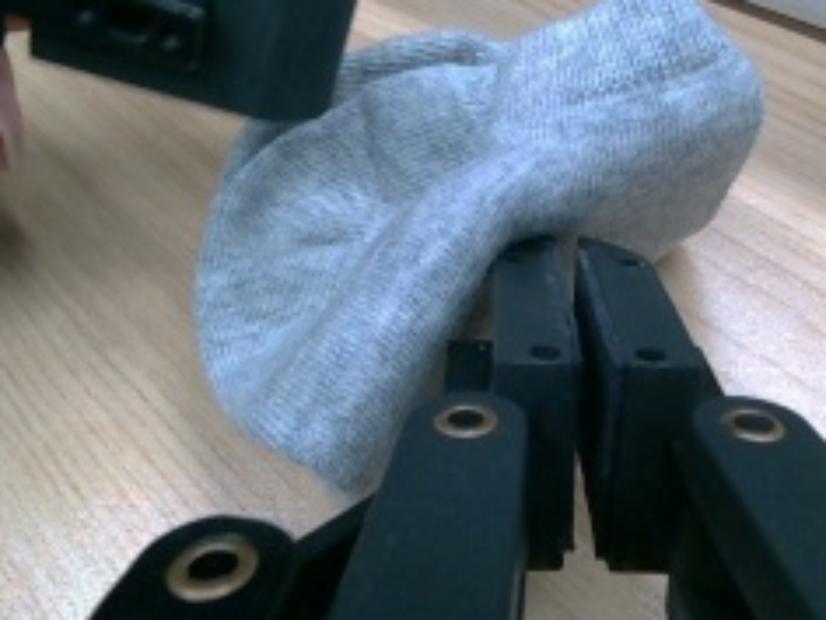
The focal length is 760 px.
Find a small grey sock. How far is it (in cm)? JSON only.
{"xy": [523, 127], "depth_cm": 9.0}
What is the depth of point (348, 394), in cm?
9.1
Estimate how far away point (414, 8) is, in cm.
19.4
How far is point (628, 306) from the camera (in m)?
0.081
